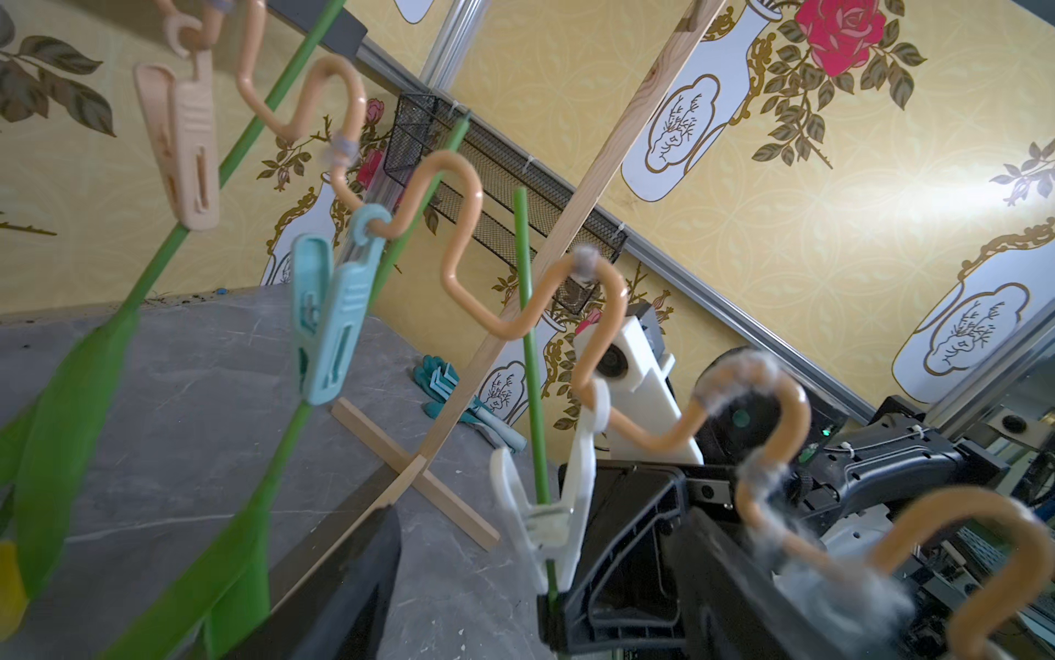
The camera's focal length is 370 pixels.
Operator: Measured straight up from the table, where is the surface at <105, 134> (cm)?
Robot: 18.0 cm.
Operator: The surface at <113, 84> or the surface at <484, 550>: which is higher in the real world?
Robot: The surface at <113, 84>.
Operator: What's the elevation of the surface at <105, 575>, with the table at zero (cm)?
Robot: 0.0 cm.
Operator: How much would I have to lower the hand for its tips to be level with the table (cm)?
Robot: 31.3 cm.
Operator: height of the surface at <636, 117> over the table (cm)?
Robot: 47.5 cm.
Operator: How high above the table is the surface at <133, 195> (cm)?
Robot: 11.9 cm.
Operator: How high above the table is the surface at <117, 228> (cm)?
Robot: 8.0 cm.
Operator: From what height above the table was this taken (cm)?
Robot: 38.0 cm.
